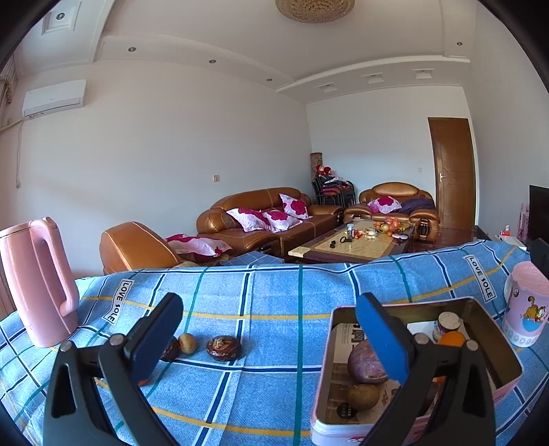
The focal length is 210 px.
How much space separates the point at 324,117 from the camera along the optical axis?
154.35 inches

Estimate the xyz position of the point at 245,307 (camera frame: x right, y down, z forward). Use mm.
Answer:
(-32, 101, 276)

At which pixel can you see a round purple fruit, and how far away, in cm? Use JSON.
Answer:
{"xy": [365, 362], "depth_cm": 14.2}

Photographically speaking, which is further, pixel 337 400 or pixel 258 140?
pixel 258 140

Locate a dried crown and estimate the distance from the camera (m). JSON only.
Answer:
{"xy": [223, 347], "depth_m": 0.213}

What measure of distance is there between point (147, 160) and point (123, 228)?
50.97 inches

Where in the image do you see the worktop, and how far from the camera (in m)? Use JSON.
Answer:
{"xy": [275, 309], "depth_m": 0.268}

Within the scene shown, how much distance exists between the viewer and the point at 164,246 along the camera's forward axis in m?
1.020

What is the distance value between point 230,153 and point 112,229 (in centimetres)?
212.7

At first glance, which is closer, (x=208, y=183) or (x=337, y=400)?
(x=337, y=400)

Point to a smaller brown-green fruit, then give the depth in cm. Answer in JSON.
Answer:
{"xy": [364, 396], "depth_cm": 12.1}

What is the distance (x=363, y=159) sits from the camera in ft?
12.039

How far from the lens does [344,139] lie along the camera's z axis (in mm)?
3809

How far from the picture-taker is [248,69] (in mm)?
2504

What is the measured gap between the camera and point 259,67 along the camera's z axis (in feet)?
8.136

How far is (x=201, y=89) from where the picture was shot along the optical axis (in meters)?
2.301

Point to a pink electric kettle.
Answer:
(37,281)

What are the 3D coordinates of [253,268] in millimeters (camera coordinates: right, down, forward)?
(-23, 52, 324)

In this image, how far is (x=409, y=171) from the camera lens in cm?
315.3

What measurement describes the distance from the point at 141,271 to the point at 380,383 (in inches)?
16.55

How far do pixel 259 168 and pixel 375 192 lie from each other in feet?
6.778

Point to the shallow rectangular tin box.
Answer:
[494,343]
